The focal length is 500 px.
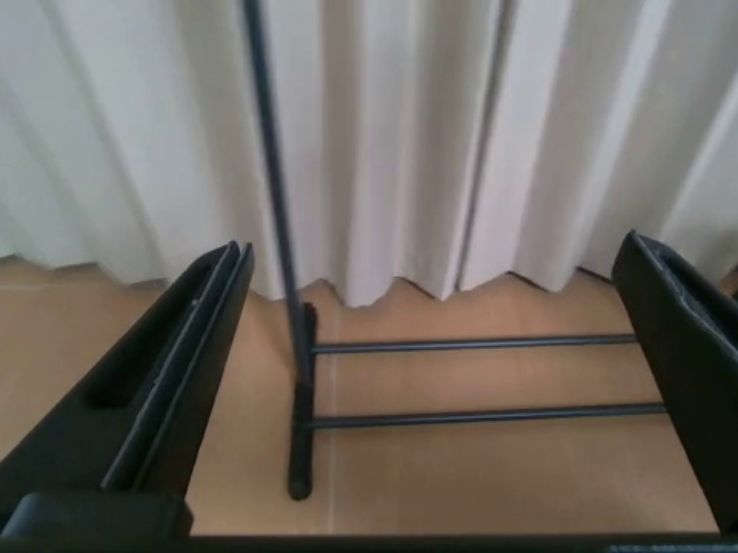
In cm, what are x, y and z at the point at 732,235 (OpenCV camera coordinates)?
(82.0, -9.2, 108.5)

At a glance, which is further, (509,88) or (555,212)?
(555,212)

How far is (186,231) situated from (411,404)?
580 millimetres

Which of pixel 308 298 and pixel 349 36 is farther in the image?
pixel 308 298

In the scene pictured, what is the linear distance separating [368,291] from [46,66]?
0.705m

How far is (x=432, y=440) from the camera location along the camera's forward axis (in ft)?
3.045

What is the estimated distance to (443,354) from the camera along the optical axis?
1075mm

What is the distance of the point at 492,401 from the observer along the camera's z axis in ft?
3.231

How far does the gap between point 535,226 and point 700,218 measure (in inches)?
15.18

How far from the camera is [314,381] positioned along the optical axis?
102.4cm

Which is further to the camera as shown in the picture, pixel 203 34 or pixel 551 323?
pixel 551 323

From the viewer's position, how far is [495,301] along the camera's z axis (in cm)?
117.8

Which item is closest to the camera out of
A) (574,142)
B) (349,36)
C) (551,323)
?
(349,36)

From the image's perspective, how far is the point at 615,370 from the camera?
3.376 feet

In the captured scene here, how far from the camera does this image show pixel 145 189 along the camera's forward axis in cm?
98.2

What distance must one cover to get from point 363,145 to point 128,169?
43.5 centimetres

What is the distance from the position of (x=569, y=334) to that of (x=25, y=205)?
3.968 ft

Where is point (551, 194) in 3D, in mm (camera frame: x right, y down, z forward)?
(373, -168, 1010)

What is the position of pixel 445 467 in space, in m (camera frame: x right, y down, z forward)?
(0.137, 0.338, 0.885)

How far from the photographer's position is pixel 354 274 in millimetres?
1086

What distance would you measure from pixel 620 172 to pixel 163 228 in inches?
37.08

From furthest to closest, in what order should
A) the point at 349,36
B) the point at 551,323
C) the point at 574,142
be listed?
the point at 551,323 → the point at 574,142 → the point at 349,36

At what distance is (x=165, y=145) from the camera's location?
93.4 centimetres
